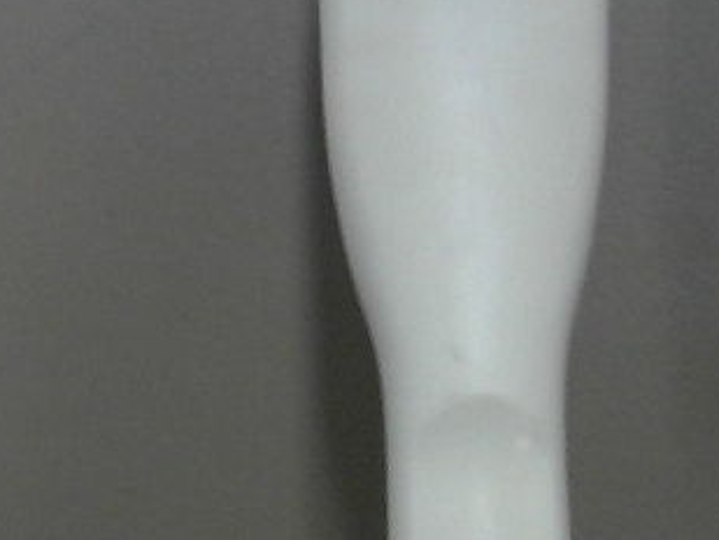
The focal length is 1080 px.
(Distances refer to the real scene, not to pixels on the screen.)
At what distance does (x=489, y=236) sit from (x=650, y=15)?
12.0cm

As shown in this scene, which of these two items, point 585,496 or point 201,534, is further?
point 201,534

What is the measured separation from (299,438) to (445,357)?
12.6 centimetres

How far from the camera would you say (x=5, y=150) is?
0.273m

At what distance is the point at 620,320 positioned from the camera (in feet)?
0.778

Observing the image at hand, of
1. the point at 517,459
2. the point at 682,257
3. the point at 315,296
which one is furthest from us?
the point at 315,296

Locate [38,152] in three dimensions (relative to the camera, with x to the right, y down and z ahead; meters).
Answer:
(-0.080, -0.029, 0.270)

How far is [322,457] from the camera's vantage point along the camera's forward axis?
25.5cm

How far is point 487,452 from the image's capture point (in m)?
0.135

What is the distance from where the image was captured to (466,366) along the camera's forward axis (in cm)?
13.6

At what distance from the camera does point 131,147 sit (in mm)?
264

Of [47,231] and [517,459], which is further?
[47,231]

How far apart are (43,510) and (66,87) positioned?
10.6 centimetres

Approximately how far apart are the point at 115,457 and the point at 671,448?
0.133 meters

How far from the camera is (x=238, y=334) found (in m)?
0.259

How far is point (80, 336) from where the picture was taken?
0.269m

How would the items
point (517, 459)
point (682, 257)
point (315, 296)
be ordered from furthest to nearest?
point (315, 296)
point (682, 257)
point (517, 459)

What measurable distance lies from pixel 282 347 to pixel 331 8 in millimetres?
124

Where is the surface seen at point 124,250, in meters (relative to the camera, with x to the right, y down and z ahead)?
(-0.058, -0.005, 0.266)

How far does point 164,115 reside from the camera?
262mm

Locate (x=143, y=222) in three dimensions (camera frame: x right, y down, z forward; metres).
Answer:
(-0.053, -0.012, 0.264)

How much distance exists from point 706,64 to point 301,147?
9.3cm
